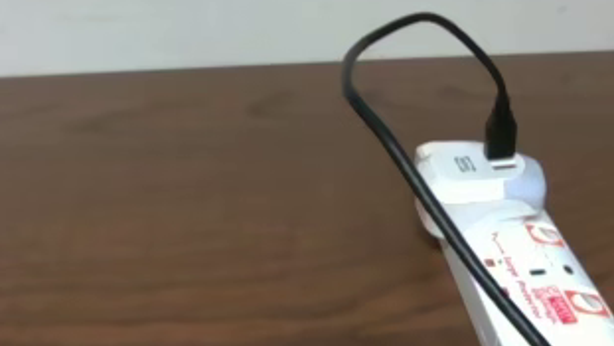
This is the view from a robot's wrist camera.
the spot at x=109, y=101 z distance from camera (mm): 571
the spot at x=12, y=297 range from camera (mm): 363
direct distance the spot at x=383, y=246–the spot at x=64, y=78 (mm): 381
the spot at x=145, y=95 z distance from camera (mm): 579
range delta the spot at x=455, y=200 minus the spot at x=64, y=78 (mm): -273
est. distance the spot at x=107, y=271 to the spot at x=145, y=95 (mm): 238
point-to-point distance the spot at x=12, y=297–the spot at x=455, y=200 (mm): 249
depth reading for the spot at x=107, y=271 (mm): 377
